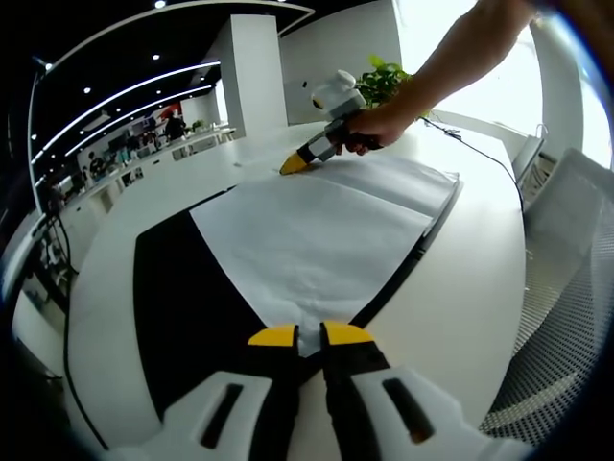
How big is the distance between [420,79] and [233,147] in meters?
0.72

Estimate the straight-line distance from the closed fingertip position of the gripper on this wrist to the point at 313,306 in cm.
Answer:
2.1

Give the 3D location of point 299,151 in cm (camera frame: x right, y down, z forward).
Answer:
(-1.7, -12.8, 31.2)

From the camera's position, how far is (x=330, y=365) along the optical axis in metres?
0.07

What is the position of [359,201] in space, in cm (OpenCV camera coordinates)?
(5.8, -3.4, 23.4)

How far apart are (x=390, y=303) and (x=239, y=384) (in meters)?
0.12

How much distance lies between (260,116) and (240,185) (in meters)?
2.73

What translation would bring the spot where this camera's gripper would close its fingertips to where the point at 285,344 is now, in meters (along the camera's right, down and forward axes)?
(-0.015, -0.004, -0.031)

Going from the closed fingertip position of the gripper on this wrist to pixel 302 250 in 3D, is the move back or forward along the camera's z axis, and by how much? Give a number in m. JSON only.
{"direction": "forward", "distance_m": 0.070}

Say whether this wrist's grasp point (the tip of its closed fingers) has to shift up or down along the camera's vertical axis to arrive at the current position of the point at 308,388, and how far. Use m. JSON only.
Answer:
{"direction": "down", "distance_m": 0.032}

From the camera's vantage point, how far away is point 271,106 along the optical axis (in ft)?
8.31

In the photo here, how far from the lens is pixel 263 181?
0.33 m

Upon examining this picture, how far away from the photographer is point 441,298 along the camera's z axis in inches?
4.95

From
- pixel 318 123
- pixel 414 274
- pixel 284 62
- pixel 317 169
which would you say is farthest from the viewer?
pixel 284 62

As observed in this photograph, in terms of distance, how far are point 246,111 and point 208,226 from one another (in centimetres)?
275.3

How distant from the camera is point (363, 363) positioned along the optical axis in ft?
0.22

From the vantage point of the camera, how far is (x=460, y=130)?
3.426ft

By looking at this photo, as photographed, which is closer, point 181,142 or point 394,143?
point 394,143

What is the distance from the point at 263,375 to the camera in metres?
0.06

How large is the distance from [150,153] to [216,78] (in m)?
3.77

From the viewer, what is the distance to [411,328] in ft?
0.37

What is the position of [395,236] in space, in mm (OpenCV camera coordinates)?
(81, 6, 180)

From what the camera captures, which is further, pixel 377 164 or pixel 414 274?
pixel 377 164

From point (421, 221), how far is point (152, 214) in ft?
1.49

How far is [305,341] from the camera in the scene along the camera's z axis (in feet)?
0.38

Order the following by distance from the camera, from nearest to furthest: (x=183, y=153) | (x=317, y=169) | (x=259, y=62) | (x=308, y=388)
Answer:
(x=308, y=388)
(x=317, y=169)
(x=259, y=62)
(x=183, y=153)

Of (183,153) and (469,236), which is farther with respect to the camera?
(183,153)
